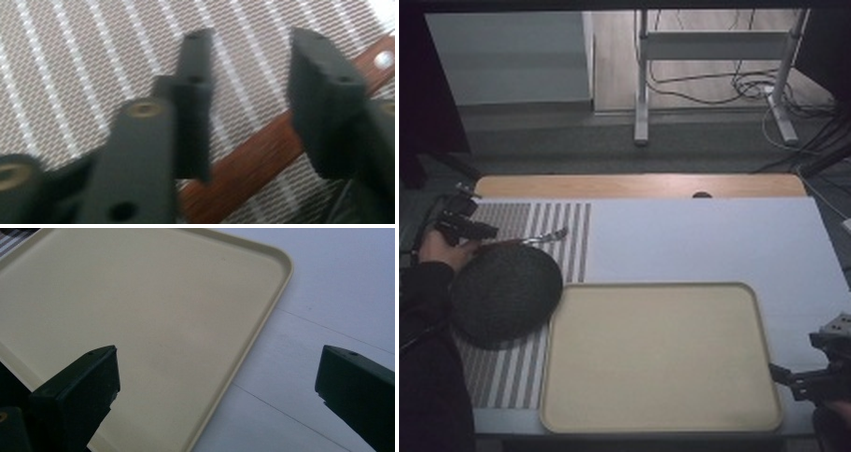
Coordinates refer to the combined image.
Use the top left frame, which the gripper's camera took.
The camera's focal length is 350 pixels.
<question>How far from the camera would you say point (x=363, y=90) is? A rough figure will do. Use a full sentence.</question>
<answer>Relative to the camera, point (x=363, y=90) sits at a depth of 8 cm.</answer>
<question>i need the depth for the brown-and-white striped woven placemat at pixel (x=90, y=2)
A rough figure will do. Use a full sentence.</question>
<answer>The camera sees the brown-and-white striped woven placemat at pixel (x=90, y=2) at a depth of 13 cm.</answer>
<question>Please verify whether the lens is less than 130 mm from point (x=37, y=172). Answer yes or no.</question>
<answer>yes</answer>
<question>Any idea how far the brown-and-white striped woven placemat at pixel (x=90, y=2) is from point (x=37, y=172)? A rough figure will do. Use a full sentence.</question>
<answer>In the real scene, the brown-and-white striped woven placemat at pixel (x=90, y=2) and point (x=37, y=172) are separated by 9 cm, point to point.</answer>
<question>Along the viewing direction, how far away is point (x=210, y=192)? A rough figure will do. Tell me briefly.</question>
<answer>From the lens, point (x=210, y=192) is about 10 cm away.</answer>
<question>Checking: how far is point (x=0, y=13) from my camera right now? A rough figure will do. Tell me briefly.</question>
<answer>From the lens, point (x=0, y=13) is about 13 cm away.</answer>
